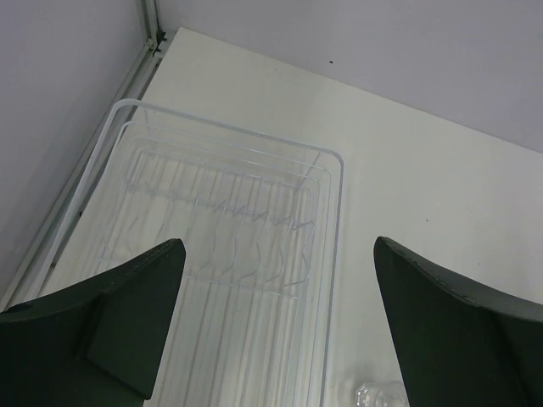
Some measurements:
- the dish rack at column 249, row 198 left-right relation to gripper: left
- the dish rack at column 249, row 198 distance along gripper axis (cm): 26.4
